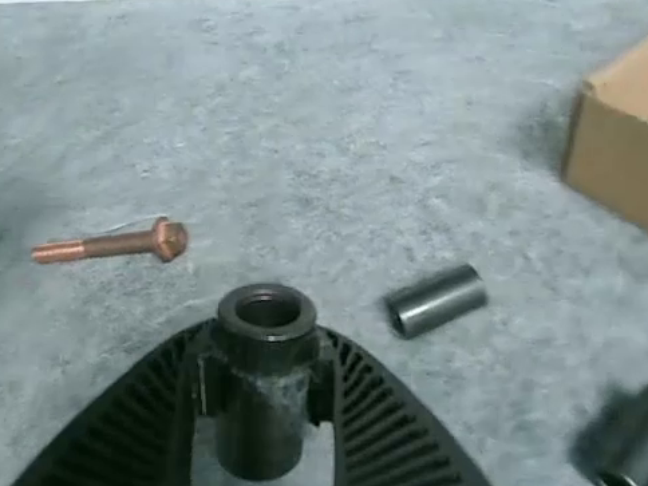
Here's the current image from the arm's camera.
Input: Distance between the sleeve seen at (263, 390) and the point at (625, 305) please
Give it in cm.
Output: Around 16.6 cm, point to point.
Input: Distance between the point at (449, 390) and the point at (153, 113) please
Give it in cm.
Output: Around 24.2 cm, point to point.
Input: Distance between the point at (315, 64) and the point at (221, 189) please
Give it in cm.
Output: Around 11.4 cm, point to point.
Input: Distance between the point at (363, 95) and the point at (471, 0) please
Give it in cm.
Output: Around 11.2 cm, point to point.
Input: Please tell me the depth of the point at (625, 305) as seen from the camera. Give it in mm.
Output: Somewhere near 224 mm.
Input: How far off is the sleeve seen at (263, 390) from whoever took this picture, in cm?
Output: Close to 10.9 cm.
